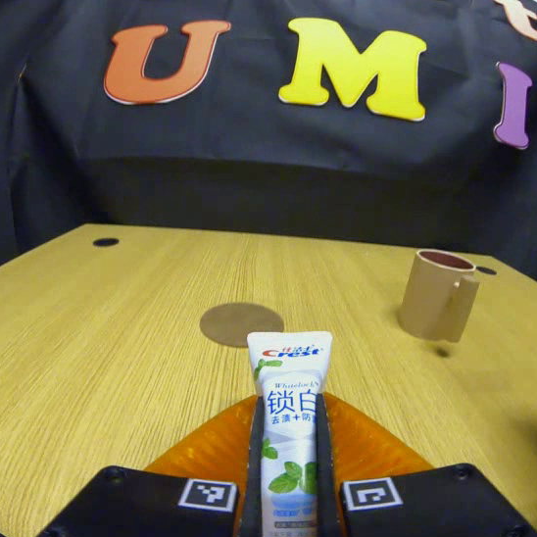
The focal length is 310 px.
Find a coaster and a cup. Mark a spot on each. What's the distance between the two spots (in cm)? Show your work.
Coaster: at (232, 318), depth ≈ 30.7 cm
Cup: at (441, 287), depth ≈ 28.0 cm
Gap in the image plane ≈ 20.8 cm
Depth gap = 30.7 − 28.0 = 2.7 cm
Distance = √(gap in the image plane² + depth gap²) = √(20.8² + 2.7²) = 21.0 cm
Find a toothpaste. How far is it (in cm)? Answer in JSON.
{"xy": [289, 356], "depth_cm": 15.3}
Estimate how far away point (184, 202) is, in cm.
61.0
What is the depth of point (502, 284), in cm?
50.9
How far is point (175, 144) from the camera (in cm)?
56.7
